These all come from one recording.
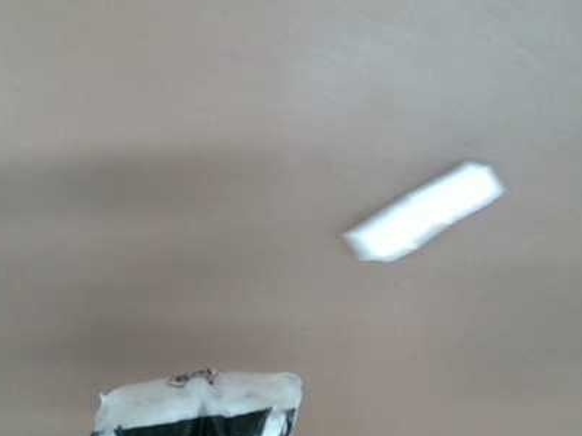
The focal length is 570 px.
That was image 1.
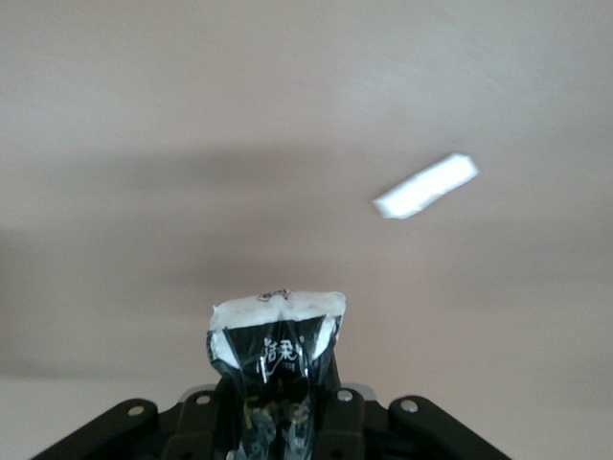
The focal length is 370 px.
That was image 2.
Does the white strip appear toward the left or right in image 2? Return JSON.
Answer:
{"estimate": "right"}
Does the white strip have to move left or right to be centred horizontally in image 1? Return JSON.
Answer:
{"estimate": "left"}
